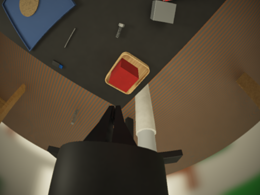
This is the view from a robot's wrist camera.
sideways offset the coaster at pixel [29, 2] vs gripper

Left by 279 millimetres.

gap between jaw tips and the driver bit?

Roughly 273 millimetres.

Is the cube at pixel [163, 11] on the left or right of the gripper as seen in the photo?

Right.

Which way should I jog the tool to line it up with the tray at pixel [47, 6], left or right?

Left.

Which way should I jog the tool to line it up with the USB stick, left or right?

Left.

